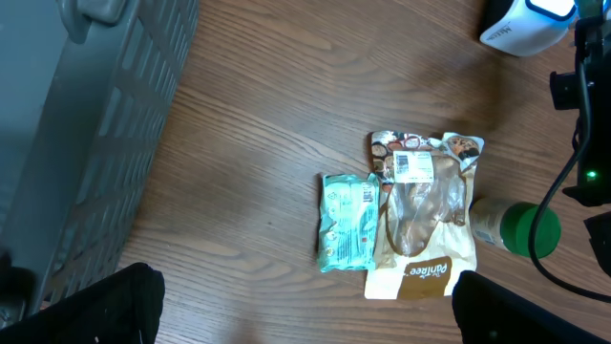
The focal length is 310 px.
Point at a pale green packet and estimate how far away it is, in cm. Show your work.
Position in the image: (350, 192)
Edges: (345, 270), (350, 175)
Size in pixels = √((350 - 345)² + (270 - 175)²) = 95 px
Real size ≈ 11.5 cm
Distance from the camera = focal length × real size / size in pixels = 310 × 11.5 / 95 = 37.5 cm
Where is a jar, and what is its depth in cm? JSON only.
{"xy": [501, 218], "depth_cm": 38.7}
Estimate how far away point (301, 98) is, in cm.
38.8
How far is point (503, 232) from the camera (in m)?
0.381
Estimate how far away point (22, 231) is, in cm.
13.2
